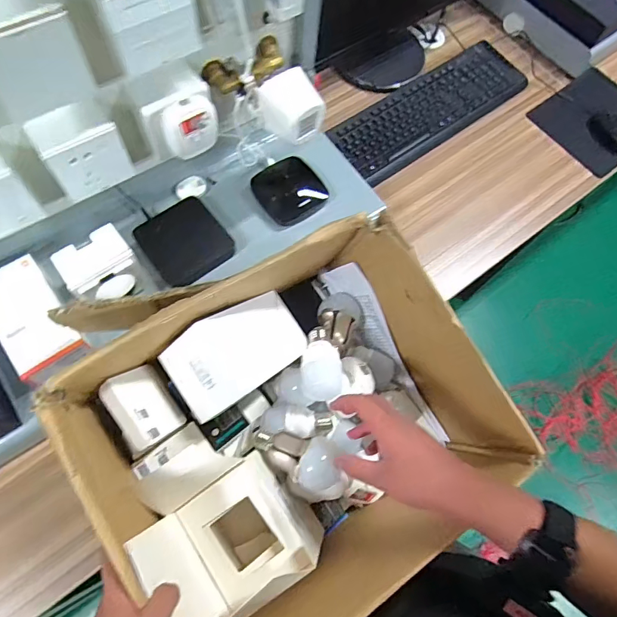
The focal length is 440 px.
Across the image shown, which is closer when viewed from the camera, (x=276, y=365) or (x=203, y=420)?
(x=203, y=420)

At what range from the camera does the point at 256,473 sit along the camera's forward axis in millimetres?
481

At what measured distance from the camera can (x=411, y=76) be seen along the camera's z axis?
933 millimetres

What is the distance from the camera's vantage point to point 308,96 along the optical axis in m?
0.560

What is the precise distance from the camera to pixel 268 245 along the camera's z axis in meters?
0.670

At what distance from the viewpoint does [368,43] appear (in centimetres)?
92.7

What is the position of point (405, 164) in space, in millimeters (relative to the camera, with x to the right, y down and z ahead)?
(183, -274, 832)

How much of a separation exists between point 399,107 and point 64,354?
742 mm

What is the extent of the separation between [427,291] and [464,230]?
0.374 m

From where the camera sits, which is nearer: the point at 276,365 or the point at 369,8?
the point at 276,365

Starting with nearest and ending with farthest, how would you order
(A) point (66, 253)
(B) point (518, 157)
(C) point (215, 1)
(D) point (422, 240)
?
(C) point (215, 1)
(A) point (66, 253)
(D) point (422, 240)
(B) point (518, 157)

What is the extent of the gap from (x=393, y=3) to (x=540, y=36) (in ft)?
1.143

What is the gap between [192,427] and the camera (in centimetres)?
52.4

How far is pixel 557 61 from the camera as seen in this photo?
97.2 centimetres

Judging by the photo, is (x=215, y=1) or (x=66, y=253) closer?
(x=215, y=1)

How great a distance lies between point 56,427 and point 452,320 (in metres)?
0.389

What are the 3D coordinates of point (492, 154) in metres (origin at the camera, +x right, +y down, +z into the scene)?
(0.361, -0.302, 0.862)

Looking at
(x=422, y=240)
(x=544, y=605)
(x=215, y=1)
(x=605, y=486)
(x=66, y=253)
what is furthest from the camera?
(x=605, y=486)

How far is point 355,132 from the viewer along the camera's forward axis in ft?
2.724

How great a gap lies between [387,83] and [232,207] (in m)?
0.495

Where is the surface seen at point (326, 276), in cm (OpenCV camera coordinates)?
(2.6, -4.5, 62.6)

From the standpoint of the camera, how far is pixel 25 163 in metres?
0.540

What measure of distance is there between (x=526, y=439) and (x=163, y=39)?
56.0cm
